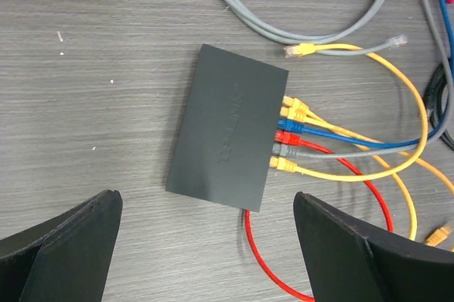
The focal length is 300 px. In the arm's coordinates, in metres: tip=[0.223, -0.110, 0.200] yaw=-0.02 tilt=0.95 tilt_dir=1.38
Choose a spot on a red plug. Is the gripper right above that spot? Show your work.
Red plug: pixel (286, 137)
Going straight down, the gripper lands at: (173, 188)
Gap right in the picture ≈ 0.125 m
Gap up in the picture ≈ 0.054 m
Picture right, in the arm's axes = (cos(yaw), sin(yaw)) = (cos(-0.02), sin(-0.02)) = (1.000, -0.020)
Picture up, in the arm's axes = (-sin(yaw), cos(yaw)) = (0.020, 1.000)
Move = gap right × picture right + gap up × picture up = 0.125 × (1.000, -0.020) + 0.054 × (0.020, 1.000) = (0.126, 0.051) m
New position = tip + move = (0.223, -0.110) + (0.126, 0.051) = (0.349, -0.059) m
Length of the move = √(0.126² + 0.051²) = 0.136 m
Lined up (within 0.02 m)? 0.136 ≥ 0.02, so no
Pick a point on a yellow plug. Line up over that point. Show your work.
Yellow plug: pixel (279, 163)
Going straight down, the gripper lands at: (173, 188)
Gap right in the picture ≈ 0.115 m
Gap up in the picture ≈ 0.025 m
Picture right, in the arm's axes = (cos(yaw), sin(yaw)) = (cos(-0.02), sin(-0.02)) = (1.000, -0.020)
Picture up, in the arm's axes = (-sin(yaw), cos(yaw)) = (0.020, 1.000)
Move = gap right × picture right + gap up × picture up = 0.115 × (1.000, -0.020) + 0.025 × (0.020, 1.000) = (0.116, 0.023) m
New position = tip + move = (0.223, -0.110) + (0.116, 0.023) = (0.339, -0.087) m
Length of the move = √(0.116² + 0.023²) = 0.118 m
Lined up before the move (within 0.02 m)? 0.118 ≥ 0.02, so no
